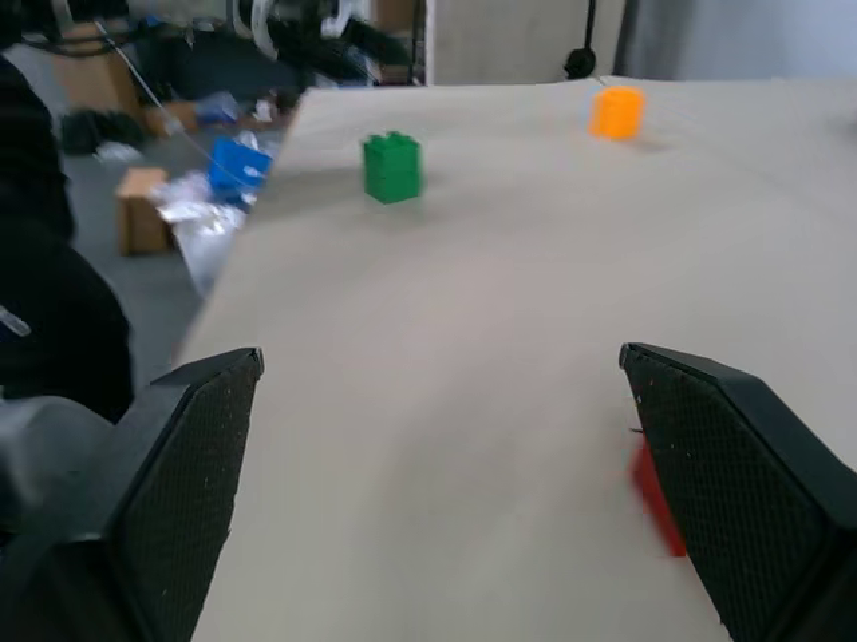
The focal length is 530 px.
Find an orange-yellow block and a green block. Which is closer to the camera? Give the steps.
Orange-yellow block: pixel (617, 110), depth ≈ 49.8 cm
Green block: pixel (391, 157), depth ≈ 35.8 cm
Comparison: 35.8 < 49.8
Answer: green block
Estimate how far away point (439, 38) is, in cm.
102.3
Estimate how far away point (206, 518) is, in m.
0.07
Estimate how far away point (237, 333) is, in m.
0.26
